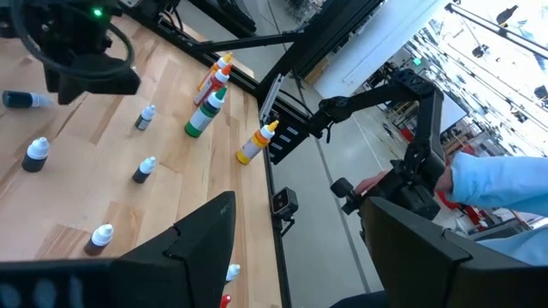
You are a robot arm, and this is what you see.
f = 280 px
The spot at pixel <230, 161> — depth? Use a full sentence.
The spot at pixel <230, 161> appears at a camera distance of 53.3 centimeters.

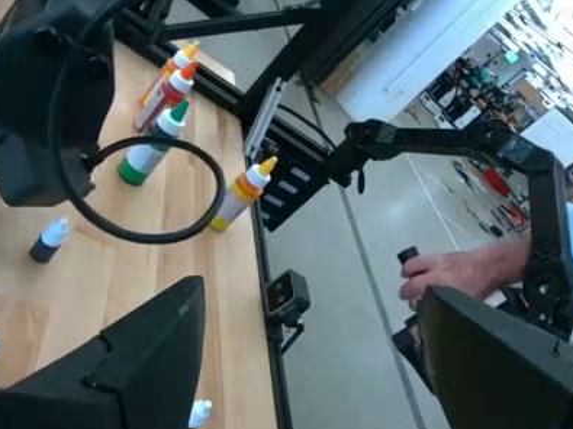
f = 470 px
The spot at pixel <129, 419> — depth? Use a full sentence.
The spot at pixel <129, 419> appears at a camera distance of 6.0 centimeters.

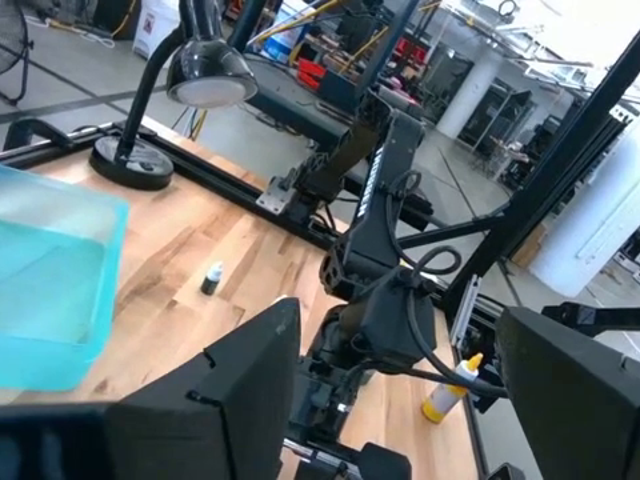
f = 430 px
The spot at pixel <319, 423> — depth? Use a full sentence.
The spot at pixel <319, 423> appears at a camera distance of 34.2 centimeters.

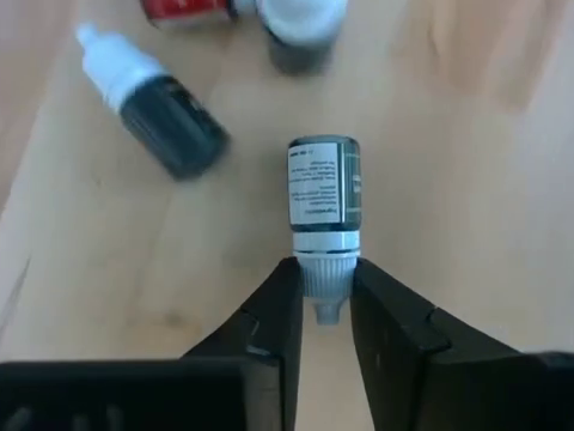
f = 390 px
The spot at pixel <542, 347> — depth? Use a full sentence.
The spot at pixel <542, 347> appears at a camera distance of 11.4 centimeters.

